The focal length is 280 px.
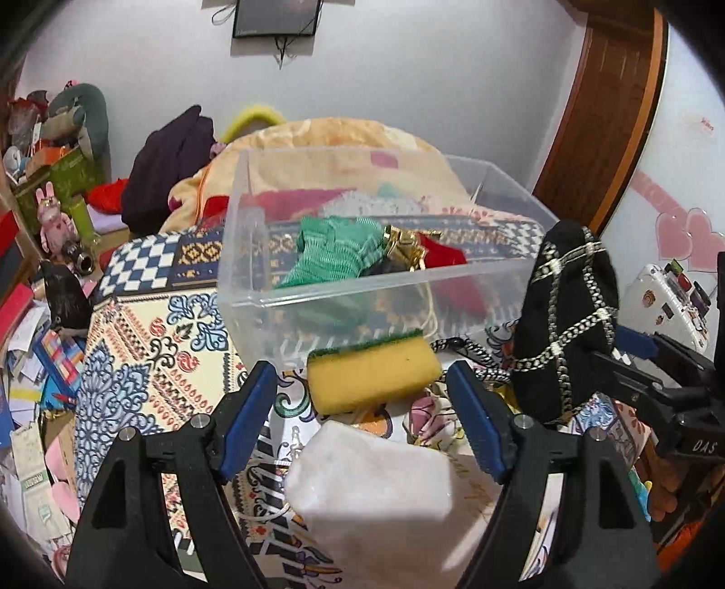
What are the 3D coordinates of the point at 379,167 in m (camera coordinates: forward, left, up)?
(0.236, -0.014, 0.114)

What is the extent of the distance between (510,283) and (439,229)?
144 millimetres

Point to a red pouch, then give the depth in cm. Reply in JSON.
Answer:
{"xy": [442, 255], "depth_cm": 22.6}

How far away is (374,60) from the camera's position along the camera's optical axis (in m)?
1.101

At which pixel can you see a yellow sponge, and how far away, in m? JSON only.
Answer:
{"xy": [372, 373], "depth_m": 0.130}

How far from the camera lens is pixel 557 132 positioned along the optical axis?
1.564m

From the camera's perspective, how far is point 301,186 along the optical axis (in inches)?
9.01

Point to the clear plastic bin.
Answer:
(362, 290)

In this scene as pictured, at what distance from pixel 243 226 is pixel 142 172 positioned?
28.55 inches

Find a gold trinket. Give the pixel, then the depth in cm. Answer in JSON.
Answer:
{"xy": [401, 244], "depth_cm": 19.1}

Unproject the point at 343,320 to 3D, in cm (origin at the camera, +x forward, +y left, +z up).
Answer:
(12.5, 0.9, -1.2)

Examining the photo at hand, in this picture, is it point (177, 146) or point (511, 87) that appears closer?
point (177, 146)

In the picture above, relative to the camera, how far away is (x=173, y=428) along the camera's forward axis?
0.118 m

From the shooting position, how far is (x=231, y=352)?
0.160 metres

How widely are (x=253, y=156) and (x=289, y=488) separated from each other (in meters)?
0.222

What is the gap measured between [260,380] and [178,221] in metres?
0.499

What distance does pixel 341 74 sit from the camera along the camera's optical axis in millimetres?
1126

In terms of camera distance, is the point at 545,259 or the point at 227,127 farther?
the point at 227,127

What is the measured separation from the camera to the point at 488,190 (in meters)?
0.274

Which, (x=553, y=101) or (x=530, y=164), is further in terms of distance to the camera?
(x=530, y=164)

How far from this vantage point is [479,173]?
0.881 feet

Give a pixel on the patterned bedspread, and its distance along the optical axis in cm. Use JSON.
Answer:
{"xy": [150, 326], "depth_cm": 15.8}
